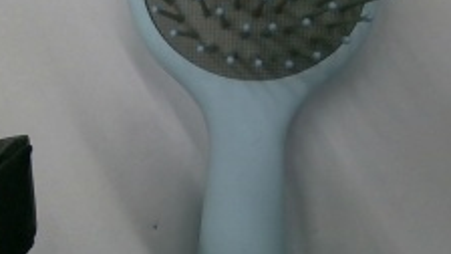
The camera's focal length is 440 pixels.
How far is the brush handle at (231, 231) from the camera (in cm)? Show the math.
True span ~ 1.8 cm
Edges: (200, 231), (282, 232)
Span in pixels = sqrt((282 - 200)**2 + (232 - 231)**2) = 82 px
Distance from the camera = focal length * true span / span in pixels = 440 * 1.8 / 82 = 9.7 cm
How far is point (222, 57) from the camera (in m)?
0.120
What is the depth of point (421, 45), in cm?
13.4
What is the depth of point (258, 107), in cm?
11.8
